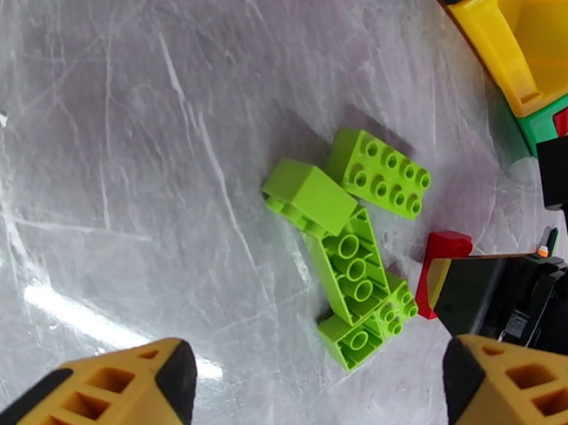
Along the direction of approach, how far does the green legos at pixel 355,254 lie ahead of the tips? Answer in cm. 9.1 cm ahead.
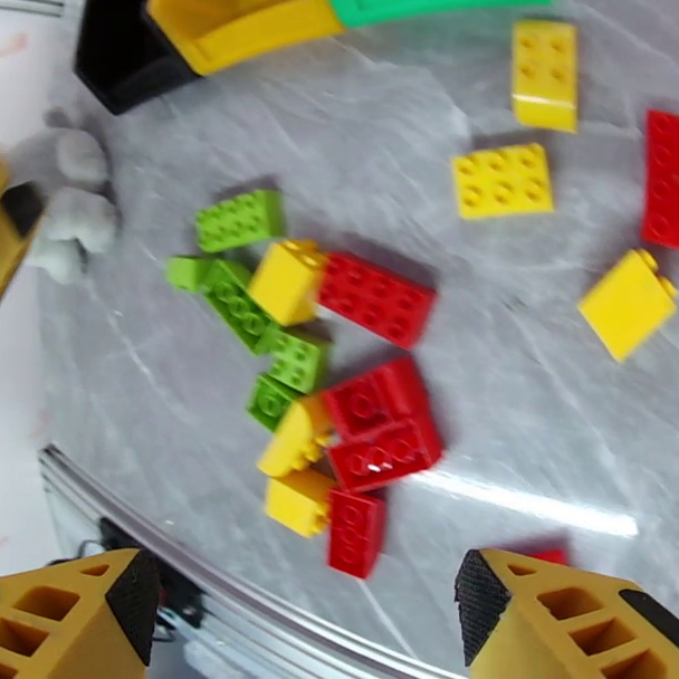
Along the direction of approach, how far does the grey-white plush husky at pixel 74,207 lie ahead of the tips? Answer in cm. 34.1 cm ahead.
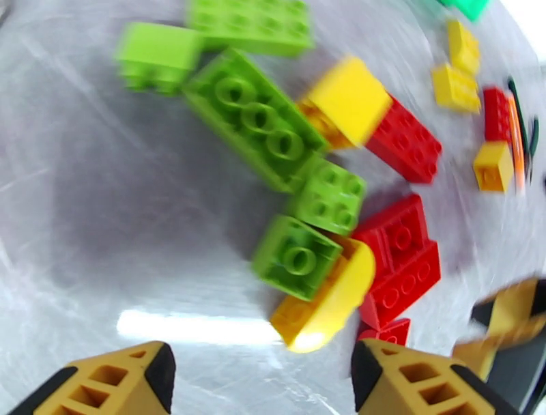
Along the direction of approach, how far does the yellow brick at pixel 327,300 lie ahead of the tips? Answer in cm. 3.8 cm ahead.
